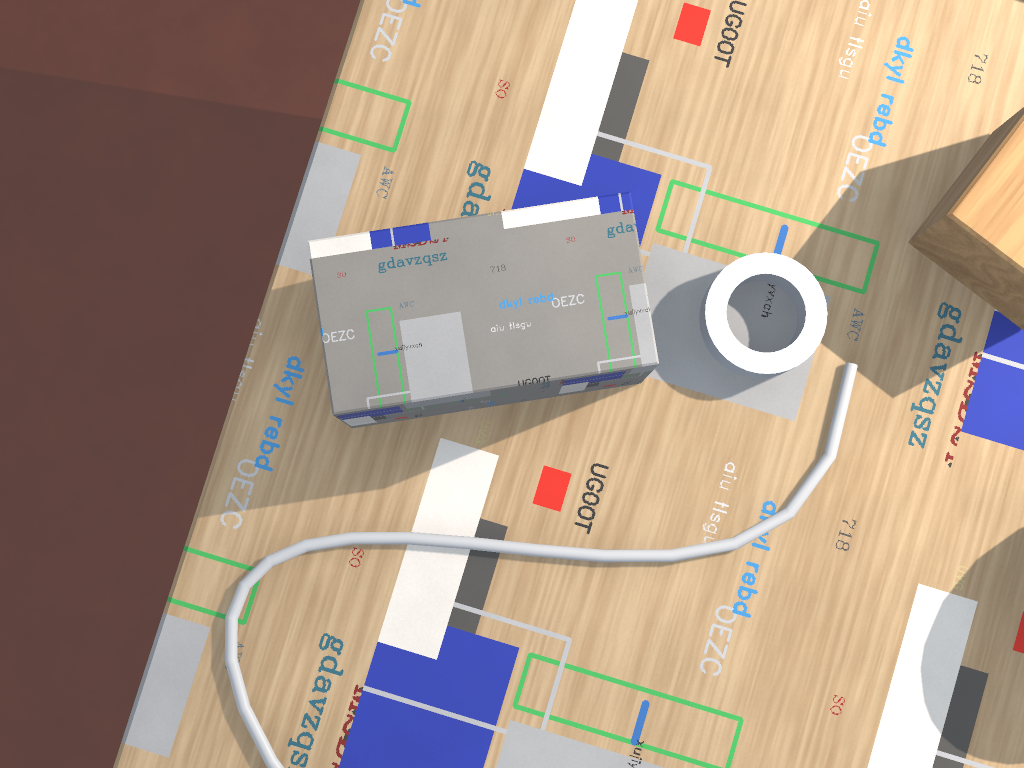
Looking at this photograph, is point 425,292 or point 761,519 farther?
point 761,519

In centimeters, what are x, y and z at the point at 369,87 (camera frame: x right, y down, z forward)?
(-6.0, -12.4, 66.1)

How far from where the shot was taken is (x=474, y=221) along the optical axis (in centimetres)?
57.8

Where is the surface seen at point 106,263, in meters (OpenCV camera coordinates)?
(-0.408, -0.121, 1.589)

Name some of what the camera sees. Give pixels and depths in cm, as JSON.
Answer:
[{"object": "box", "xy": [483, 310], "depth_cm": 57.5}]

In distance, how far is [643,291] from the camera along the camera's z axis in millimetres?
576

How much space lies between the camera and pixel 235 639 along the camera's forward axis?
2.085 ft

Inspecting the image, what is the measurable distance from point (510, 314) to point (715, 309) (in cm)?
10.2

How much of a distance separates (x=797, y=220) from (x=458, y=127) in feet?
0.481

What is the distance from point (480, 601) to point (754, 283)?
0.568 ft

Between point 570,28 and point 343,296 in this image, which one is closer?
point 343,296

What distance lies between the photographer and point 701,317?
2.119ft

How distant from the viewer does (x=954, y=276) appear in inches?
25.70

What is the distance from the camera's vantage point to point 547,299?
57.5cm

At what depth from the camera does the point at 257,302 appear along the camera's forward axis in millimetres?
1587

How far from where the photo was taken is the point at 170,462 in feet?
5.155

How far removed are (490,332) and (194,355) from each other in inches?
41.50
